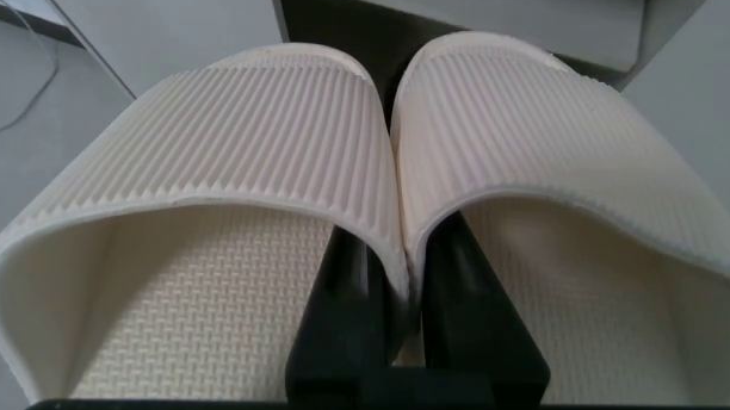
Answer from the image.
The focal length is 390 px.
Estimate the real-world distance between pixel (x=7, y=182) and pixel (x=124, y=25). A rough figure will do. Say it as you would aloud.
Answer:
Eight hundred seventeen millimetres.
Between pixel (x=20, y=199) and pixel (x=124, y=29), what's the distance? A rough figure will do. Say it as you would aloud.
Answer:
Seven hundred sixty-four millimetres.
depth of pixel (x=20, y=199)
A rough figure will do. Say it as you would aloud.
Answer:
Nine hundred nine millimetres.
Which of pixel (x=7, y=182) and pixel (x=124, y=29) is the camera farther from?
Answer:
Pixel (x=7, y=182).
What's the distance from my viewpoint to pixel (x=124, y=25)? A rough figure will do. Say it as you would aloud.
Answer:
Three hundred ninety-three millimetres.
